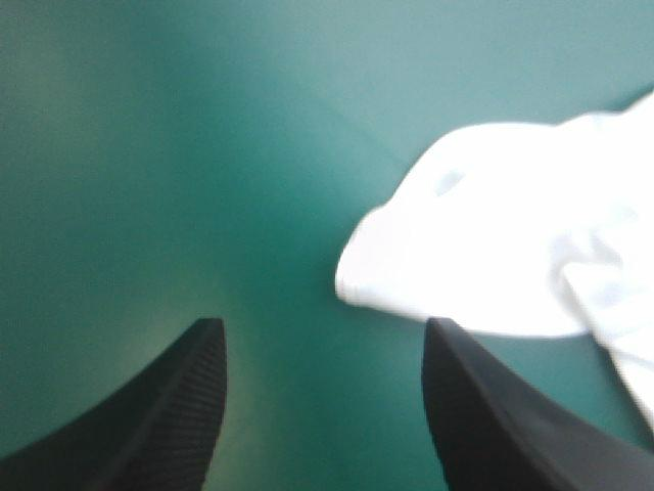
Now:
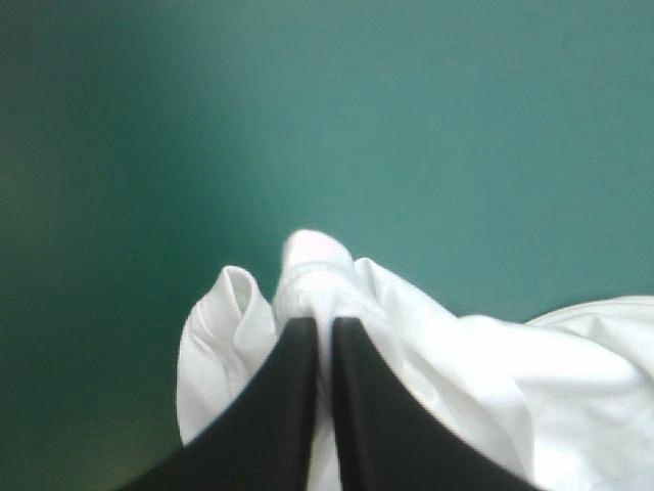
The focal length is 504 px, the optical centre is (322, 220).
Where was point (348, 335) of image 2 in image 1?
on the gripper
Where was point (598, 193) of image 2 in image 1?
out of view
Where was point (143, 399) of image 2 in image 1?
[191, 163]
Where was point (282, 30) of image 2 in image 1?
out of view
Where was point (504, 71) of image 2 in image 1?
out of view
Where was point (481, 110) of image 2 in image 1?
out of view
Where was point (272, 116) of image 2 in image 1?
out of view
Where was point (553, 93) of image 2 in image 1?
out of view
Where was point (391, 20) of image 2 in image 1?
out of view
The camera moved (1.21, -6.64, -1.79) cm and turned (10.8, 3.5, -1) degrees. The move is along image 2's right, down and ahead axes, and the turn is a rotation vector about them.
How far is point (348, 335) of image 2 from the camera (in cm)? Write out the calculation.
Match in image 1: it moves with the camera, so can't triangulate
Depth by eye ≈ 10.4 cm
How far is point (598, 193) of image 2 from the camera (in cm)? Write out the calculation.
Match in image 1: out of view, so can't triangulate
Depth by eye ≈ 25.0 cm
